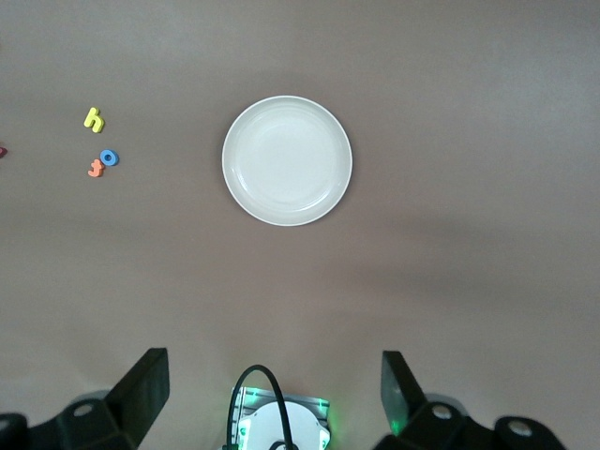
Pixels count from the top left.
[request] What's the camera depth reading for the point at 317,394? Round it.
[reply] ~71 cm
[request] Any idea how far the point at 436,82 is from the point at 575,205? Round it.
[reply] ~31 cm
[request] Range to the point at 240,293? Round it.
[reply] ~65 cm
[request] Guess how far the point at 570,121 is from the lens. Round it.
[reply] ~55 cm
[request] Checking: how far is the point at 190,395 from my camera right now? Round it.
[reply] ~72 cm
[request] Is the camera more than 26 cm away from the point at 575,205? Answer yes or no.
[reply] yes
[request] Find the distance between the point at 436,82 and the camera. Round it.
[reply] ~54 cm
